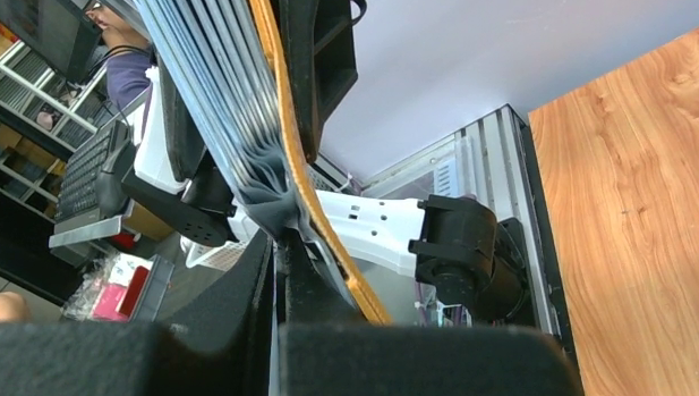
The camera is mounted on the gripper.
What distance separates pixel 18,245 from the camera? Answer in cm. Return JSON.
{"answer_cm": 374}

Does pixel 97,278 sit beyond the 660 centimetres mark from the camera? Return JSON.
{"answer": false}

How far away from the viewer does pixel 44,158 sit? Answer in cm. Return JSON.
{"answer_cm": 396}

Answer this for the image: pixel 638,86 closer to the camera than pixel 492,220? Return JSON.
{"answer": false}

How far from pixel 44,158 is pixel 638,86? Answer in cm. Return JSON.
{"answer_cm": 450}

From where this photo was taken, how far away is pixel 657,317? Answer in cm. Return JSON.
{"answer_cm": 44}

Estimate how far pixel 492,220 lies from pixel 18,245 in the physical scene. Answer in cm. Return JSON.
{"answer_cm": 435}

